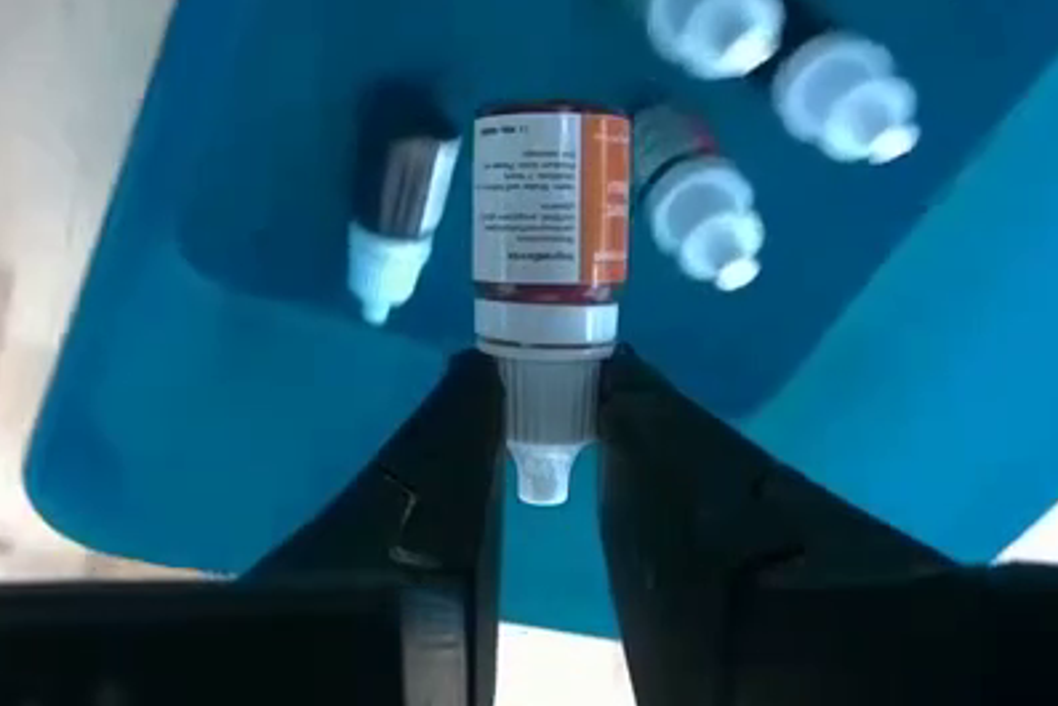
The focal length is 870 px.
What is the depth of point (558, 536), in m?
0.270
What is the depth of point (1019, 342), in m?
0.242
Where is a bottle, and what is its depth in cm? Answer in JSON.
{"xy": [552, 150], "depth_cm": 9.7}
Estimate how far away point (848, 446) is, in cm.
26.0
